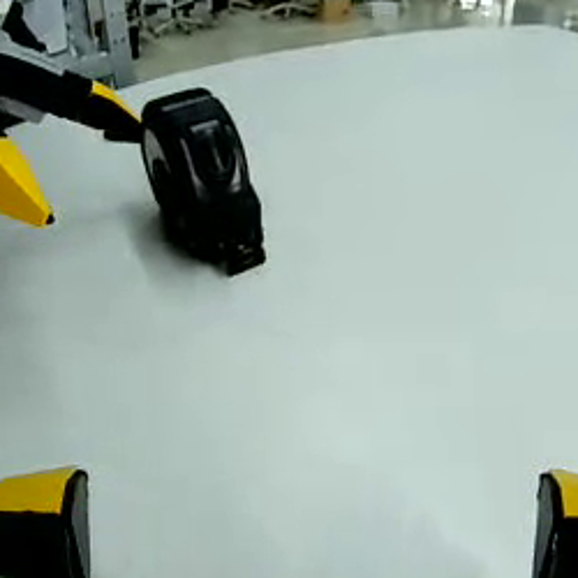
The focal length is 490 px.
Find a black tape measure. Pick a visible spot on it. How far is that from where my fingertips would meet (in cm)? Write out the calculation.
Where the fingertips would meet: at (329, 457), depth ~ 12.5 cm
Black tape measure: at (197, 167), depth ~ 25.7 cm
Ahead = object depth - fingertip depth = 25.7 - 12.5 = 13.2 cm
Right of the fingertips ~ -6.7 cm
Down from the fingertips ~ -9.7 cm
Distance = sqrt(ahead**2 + right**2 + down**2) = sqrt(13.2**2 + (-6.7)**2 + (-9.7)**2) = 17.7 cm
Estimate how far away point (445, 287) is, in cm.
25.3
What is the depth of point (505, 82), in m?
0.552
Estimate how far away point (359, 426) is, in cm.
18.6
